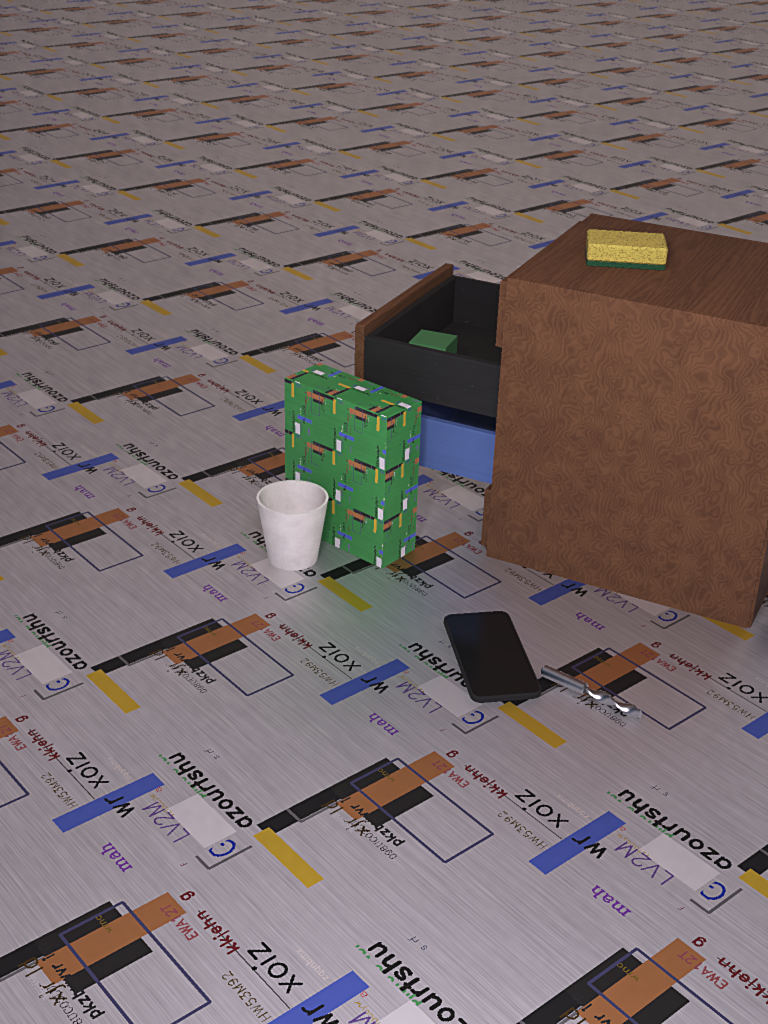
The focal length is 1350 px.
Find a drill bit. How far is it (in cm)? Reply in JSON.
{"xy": [584, 689], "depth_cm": 140.2}
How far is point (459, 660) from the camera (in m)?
1.443
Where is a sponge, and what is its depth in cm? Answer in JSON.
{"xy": [626, 250], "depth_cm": 150.0}
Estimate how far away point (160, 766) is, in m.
1.291
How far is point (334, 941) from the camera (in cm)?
110.8
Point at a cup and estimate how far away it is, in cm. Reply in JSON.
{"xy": [292, 530], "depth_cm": 156.7}
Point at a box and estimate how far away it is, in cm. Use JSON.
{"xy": [356, 459], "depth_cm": 157.3}
